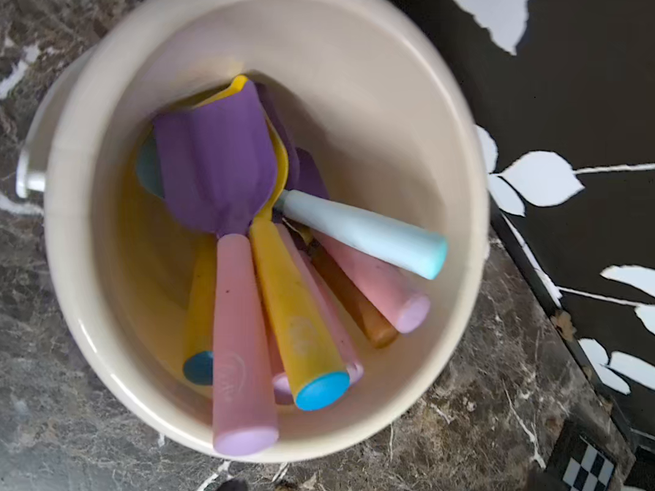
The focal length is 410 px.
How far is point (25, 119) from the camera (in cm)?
27.4
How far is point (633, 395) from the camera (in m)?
0.690
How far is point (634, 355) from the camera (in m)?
0.606
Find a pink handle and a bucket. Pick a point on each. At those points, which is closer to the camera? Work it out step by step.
Pink handle: at (242, 374), depth ≈ 17.2 cm
Bucket: at (287, 22), depth ≈ 20.1 cm
Compare the depths: 17.2 < 20.1
Answer: pink handle
